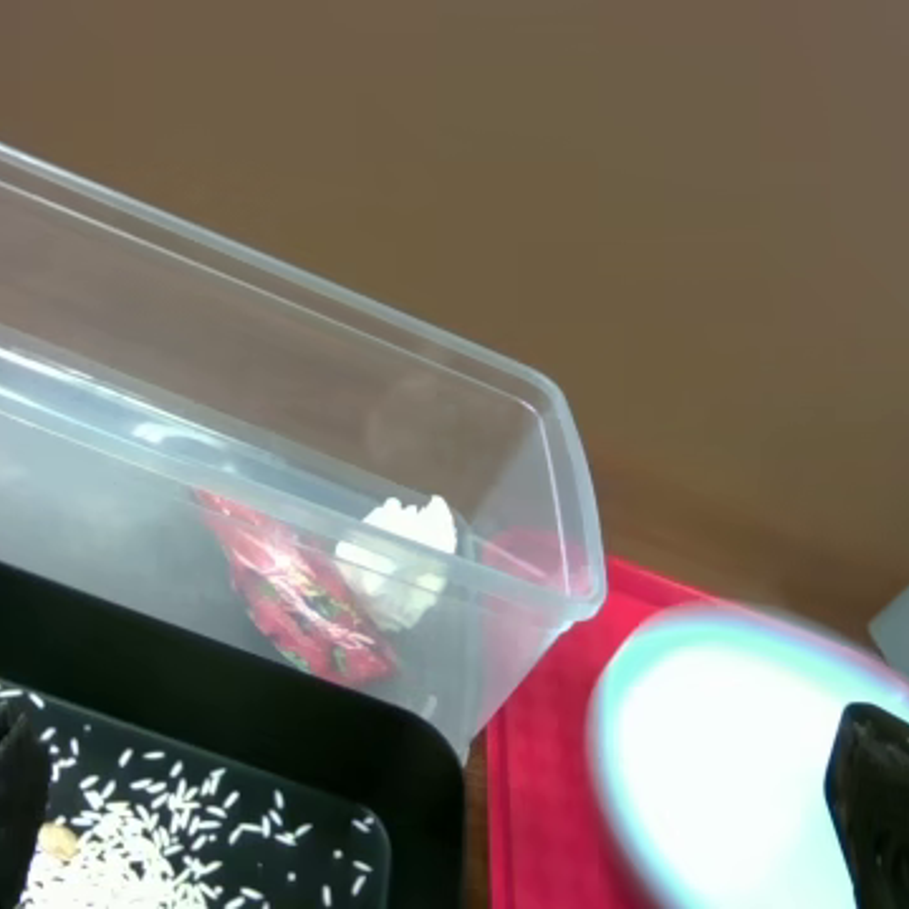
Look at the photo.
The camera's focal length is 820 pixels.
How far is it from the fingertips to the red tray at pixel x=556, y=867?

Roughly 23.9 centimeters.

